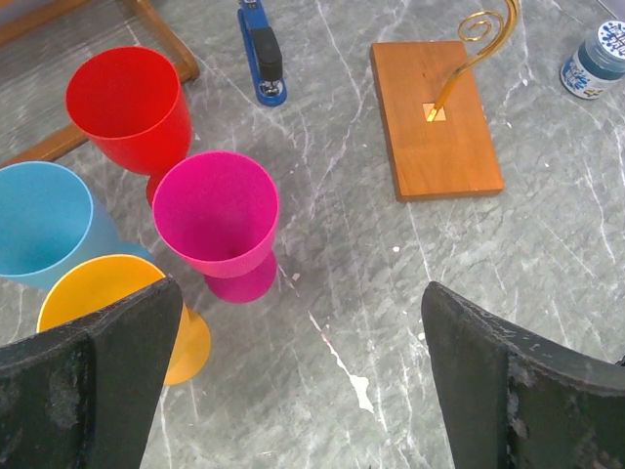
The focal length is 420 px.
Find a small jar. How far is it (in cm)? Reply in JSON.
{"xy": [606, 56], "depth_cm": 48.9}
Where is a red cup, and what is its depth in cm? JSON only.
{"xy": [127, 107], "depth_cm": 36.4}
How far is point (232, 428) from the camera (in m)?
0.389
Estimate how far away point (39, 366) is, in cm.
7.5
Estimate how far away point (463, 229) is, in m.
0.473
